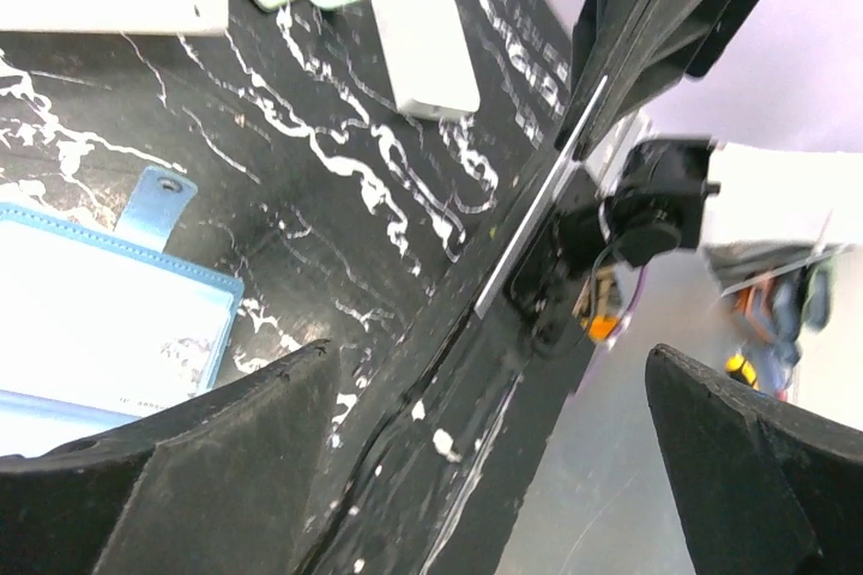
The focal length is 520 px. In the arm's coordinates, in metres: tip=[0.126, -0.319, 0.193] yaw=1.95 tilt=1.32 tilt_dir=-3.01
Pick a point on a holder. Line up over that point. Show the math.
Holder: at (96, 347)
Where the gripper would land: (252, 409)
Error right in the picture ≈ -0.074 m
Error up in the picture ≈ 0.019 m
Picture right, in the arm's axes = (cos(yaw), sin(yaw)) = (cos(1.95), sin(1.95)) = (-0.370, 0.929)
Picture up, in the arm's axes = (-sin(yaw), cos(yaw)) = (-0.929, -0.370)
Move = error right * picture right + error up * picture up = -0.074 * (-0.370, 0.929) + 0.019 * (-0.929, -0.370) = (0.010, -0.076) m
Target = tip + move = (0.126, -0.319) + (0.010, -0.076) = (0.136, -0.395) m
Distance to move = sqrt(0.010^2 + (-0.076)^2) = 0.077 m
Already lined up (within 0.02 m)? 0.077 >= 0.02, so no
